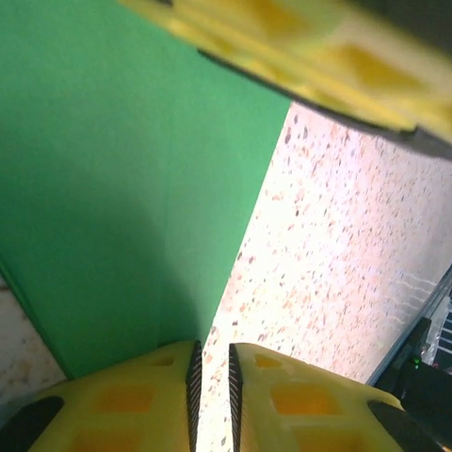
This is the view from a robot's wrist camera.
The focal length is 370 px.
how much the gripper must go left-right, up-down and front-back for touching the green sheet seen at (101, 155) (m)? Estimate: 0.019m to the left, 0.055m up and 0.007m back.
